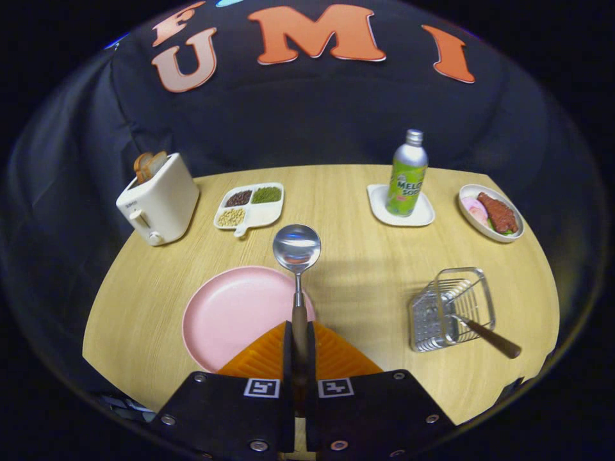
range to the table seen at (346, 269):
350 mm
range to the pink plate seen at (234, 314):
293 mm
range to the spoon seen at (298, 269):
179 mm
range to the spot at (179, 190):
446 mm
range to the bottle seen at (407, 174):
333 mm
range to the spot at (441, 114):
464 mm
